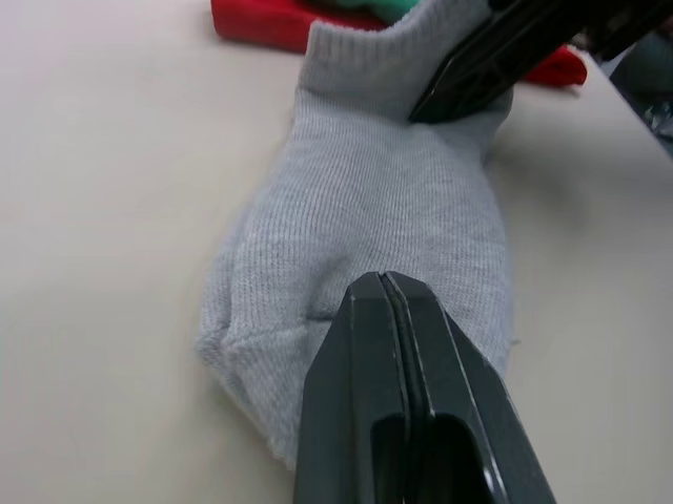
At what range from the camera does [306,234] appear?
104 millimetres

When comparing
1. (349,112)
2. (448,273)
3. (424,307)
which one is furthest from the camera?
(349,112)

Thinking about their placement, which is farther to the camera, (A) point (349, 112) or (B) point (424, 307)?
(A) point (349, 112)

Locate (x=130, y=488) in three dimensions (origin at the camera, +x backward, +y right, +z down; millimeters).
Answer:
(-82, -41, 48)

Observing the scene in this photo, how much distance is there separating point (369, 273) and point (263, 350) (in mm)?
27

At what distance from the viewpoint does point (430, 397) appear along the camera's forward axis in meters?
0.057

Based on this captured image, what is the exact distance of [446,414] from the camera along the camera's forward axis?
0.056 meters

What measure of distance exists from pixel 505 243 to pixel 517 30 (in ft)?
0.286

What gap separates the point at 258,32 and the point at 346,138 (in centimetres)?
12.2

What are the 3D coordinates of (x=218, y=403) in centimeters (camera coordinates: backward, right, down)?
(-8.5, -2.4, 3.2)

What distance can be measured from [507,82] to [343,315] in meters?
0.126

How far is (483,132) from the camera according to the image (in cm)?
16.1

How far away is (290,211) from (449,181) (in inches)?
2.21

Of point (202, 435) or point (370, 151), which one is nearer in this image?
point (202, 435)

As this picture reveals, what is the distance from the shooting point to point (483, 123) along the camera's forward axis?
0.533ft

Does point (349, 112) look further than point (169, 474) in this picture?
Yes

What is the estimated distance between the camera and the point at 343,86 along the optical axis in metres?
0.155

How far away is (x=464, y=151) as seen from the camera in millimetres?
150

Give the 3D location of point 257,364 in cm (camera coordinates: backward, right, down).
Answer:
(-7.9, -1.5, 2.2)

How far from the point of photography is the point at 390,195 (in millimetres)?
131

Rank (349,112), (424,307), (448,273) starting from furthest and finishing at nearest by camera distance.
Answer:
(349,112) → (448,273) → (424,307)

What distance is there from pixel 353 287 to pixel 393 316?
0.011m

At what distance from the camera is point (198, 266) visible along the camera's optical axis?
113 millimetres
